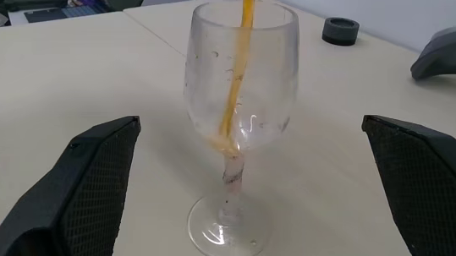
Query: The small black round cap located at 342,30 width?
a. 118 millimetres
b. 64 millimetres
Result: b
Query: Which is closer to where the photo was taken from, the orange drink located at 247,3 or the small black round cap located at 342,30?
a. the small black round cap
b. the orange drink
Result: b
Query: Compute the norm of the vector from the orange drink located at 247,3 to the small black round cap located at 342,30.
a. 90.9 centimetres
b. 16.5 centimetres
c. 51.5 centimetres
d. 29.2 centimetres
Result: c
